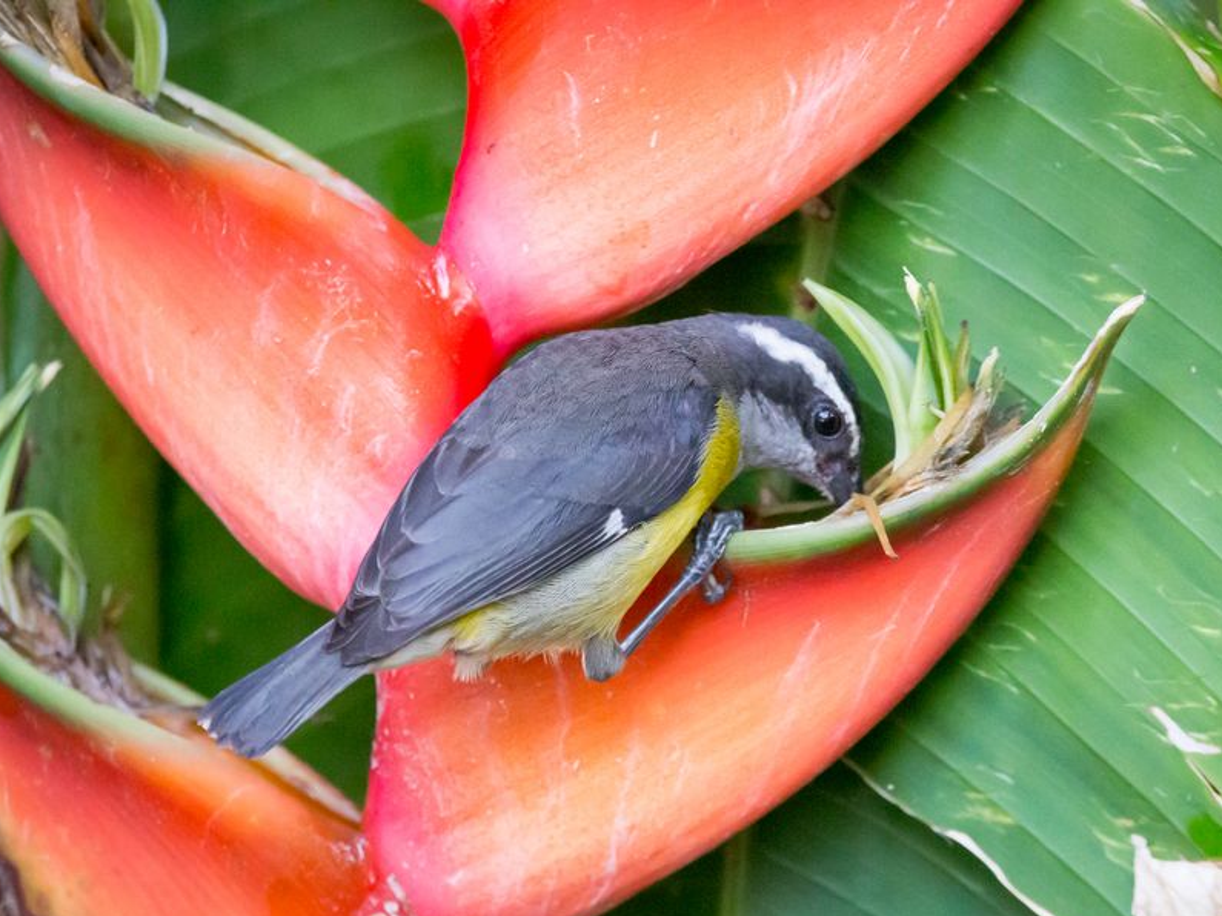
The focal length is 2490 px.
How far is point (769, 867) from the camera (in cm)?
34.5
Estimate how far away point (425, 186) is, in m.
0.353
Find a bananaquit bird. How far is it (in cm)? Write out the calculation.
Location: (567, 504)
Edge pixels: (203, 726), (830, 348)
Apparent size = sqrt((830 - 203)^2 + (726 - 348)^2) = 732 px
True size ≈ 9.7 cm
Distance from the camera = focal length * true size / apparent size = 2490 * 9.7 / 732 = 33.0 cm
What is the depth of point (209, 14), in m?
0.352
